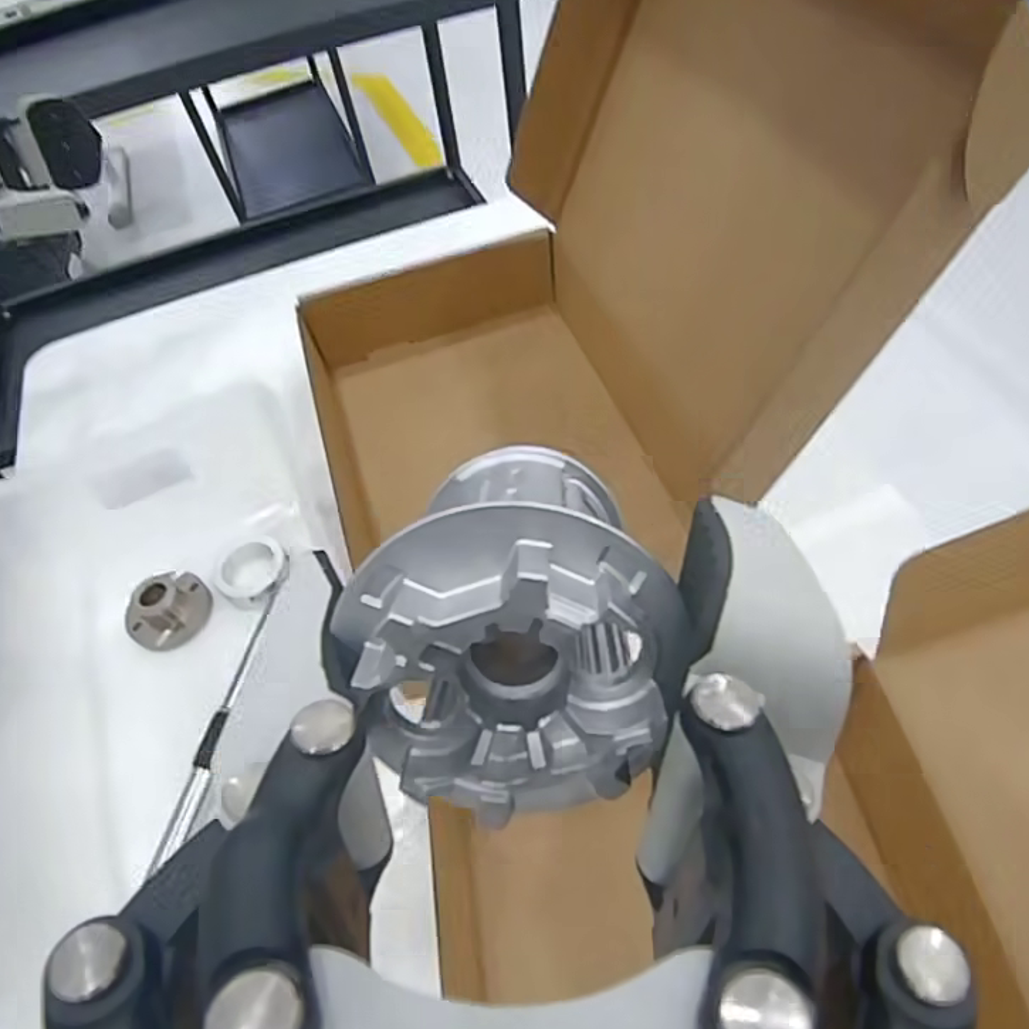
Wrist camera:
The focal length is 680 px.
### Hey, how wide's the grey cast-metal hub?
The width across the grey cast-metal hub works out to 5.3cm.

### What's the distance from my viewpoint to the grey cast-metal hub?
The camera sees the grey cast-metal hub at a depth of 9.9cm.

